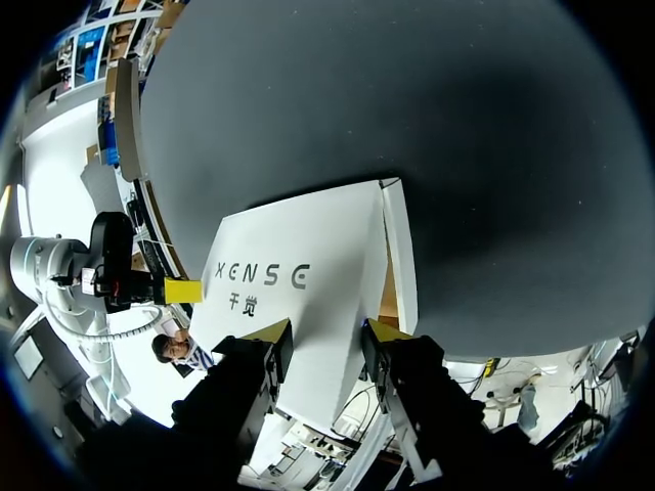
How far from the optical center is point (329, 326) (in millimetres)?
111

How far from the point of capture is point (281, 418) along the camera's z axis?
12.054ft

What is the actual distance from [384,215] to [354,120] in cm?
8.1

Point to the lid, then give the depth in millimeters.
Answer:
[297,266], 136 millimeters

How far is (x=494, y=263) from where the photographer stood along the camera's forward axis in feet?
0.433

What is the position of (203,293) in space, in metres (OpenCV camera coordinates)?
(-0.140, 0.051, 0.204)

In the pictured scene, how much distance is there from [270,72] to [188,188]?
0.959 feet

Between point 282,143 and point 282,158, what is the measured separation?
0.015 metres

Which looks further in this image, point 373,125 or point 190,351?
point 190,351

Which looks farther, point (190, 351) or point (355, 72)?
point (190, 351)

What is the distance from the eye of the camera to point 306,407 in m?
0.098

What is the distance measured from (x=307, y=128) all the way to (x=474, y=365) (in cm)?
102.9

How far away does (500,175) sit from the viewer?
10.7 cm

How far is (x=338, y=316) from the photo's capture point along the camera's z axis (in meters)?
0.110

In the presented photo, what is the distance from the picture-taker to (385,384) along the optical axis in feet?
0.231

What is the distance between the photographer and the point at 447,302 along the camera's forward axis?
0.169 metres

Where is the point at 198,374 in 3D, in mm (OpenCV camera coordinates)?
(-1929, 1874, 2287)
